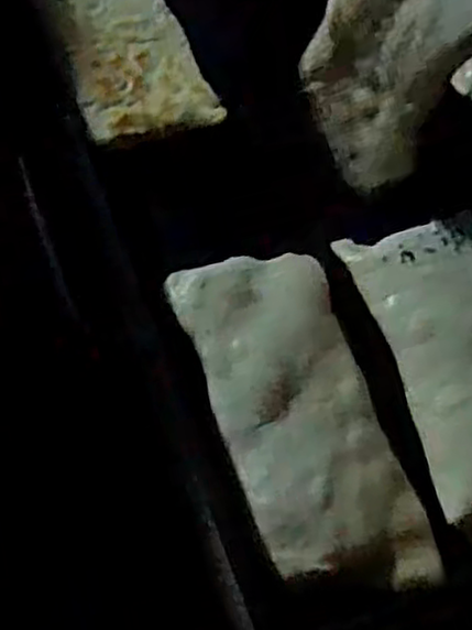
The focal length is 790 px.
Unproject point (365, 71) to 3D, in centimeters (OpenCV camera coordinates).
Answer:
(7.0, -13.2, 43.9)

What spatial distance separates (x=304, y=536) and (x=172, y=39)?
1.133ft

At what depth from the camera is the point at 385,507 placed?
0.407m

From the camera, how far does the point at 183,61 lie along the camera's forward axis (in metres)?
0.529

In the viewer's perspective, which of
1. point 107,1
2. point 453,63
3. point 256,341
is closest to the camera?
point 453,63

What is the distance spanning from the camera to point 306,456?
1.327 ft

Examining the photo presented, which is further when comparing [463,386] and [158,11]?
[158,11]

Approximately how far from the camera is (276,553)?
15.26 inches

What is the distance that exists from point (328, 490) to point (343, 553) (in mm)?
31

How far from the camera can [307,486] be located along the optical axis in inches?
15.64

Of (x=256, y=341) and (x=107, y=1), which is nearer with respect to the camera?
(x=256, y=341)

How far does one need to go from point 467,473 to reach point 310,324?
0.112 m

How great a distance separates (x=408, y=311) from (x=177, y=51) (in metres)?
0.237

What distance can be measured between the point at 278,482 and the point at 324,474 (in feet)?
0.079

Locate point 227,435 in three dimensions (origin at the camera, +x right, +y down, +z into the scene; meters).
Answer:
(-0.005, 0.064, 0.412)

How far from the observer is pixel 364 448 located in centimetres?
41.5

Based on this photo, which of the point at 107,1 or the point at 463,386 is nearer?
the point at 463,386

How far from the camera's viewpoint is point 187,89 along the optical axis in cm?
51.2

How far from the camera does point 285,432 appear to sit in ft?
1.343

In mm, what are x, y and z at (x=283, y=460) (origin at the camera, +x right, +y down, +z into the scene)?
(24, 75, 402)

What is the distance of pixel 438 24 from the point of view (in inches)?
14.83

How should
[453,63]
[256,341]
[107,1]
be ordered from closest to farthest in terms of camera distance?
1. [453,63]
2. [256,341]
3. [107,1]

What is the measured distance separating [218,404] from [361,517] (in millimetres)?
92
